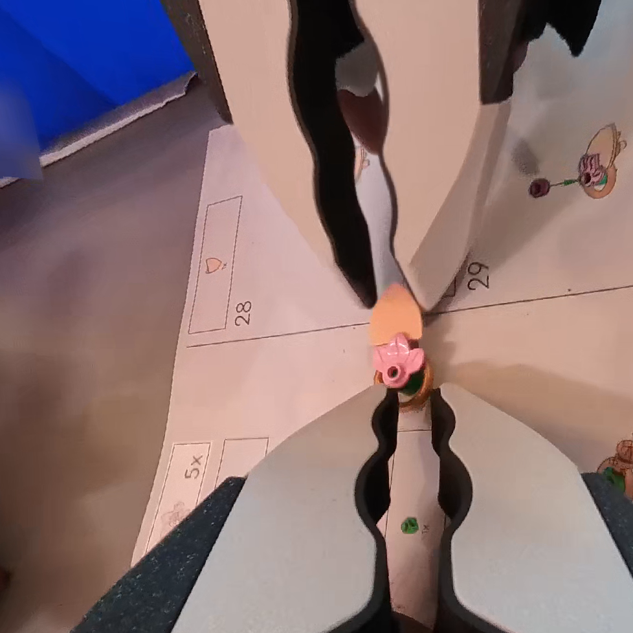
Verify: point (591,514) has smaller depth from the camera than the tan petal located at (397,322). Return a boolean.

True

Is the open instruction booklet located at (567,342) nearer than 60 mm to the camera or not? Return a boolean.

False

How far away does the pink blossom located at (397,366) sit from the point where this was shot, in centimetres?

About 14.0 cm from the camera.

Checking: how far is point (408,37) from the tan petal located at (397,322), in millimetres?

About 66 mm apart.

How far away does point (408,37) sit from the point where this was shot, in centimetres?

The camera is 11.6 cm from point (408,37).

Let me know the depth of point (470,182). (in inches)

That's 4.8 in.

